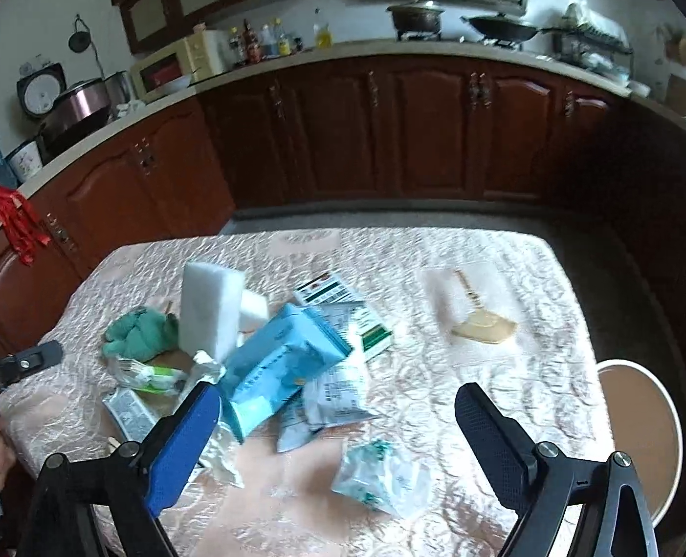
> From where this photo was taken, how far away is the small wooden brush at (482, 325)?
The depth is 278 millimeters.
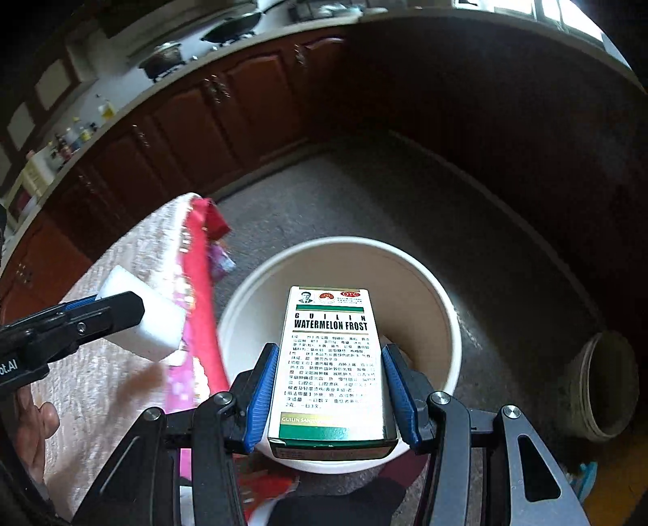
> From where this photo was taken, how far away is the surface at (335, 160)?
The depth is 1259 millimeters.
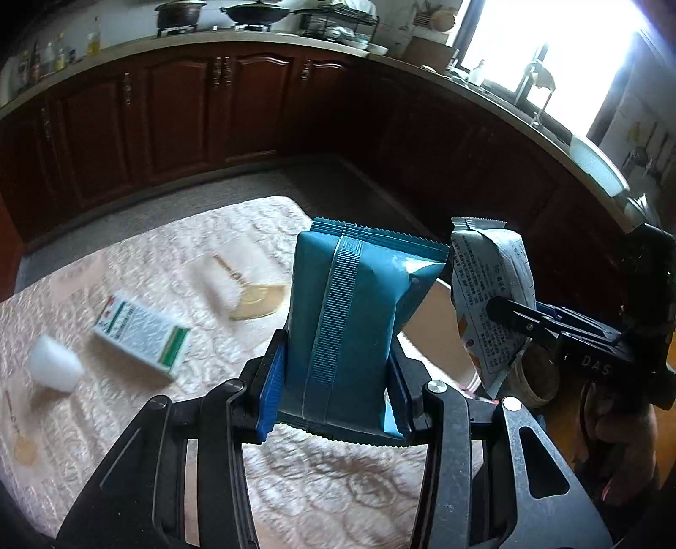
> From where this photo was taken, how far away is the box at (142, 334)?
The depth is 189 millimeters.
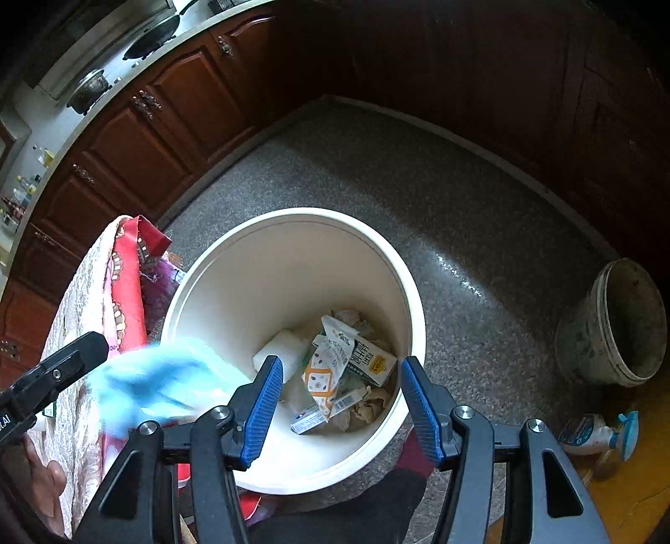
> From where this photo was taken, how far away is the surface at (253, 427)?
The depth is 77 millimeters.
